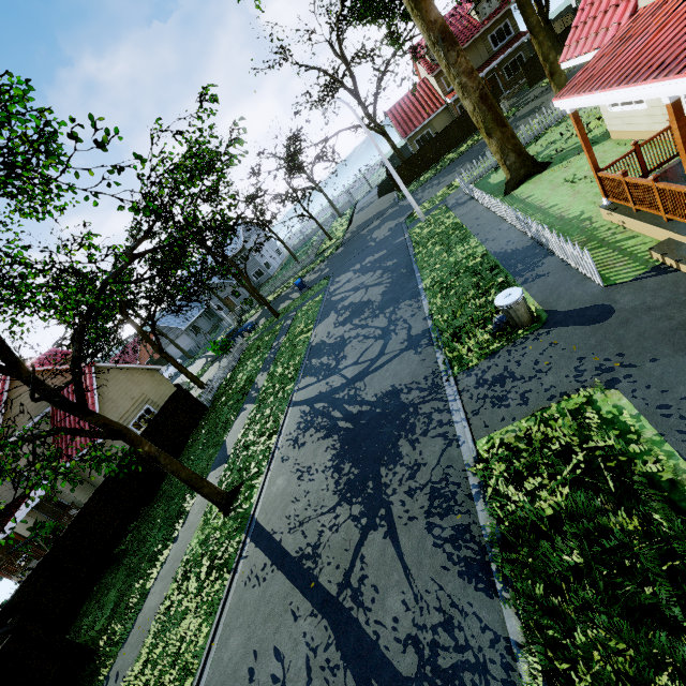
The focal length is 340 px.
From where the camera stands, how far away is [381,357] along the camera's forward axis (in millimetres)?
12469

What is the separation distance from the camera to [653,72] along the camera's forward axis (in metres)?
5.39

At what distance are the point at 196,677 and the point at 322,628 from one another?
3478mm

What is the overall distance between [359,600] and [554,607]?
3.33 metres

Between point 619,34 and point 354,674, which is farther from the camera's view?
point 619,34

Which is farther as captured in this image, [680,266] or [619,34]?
[619,34]

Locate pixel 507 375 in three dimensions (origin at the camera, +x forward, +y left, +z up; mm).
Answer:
(7812, -3748, -745)

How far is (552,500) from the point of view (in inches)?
212

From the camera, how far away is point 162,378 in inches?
971

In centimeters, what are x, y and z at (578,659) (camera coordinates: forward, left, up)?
(396, -272, -366)

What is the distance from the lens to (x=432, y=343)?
10992 mm

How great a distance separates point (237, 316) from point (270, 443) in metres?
34.3

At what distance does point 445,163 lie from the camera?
30859mm

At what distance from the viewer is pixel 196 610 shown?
8.89 meters

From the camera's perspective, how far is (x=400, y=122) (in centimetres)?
3834

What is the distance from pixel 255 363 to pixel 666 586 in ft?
68.6

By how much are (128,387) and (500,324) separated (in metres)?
22.7

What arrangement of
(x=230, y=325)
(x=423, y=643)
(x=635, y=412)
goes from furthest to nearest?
(x=230, y=325) > (x=635, y=412) > (x=423, y=643)

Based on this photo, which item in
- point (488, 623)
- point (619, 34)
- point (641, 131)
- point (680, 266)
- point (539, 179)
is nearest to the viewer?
point (488, 623)

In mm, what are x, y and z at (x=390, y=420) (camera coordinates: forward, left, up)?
(9469, -1317, -2145)

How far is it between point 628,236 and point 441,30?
1139cm

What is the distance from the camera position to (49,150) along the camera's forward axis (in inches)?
215

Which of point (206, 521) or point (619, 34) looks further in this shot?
point (206, 521)
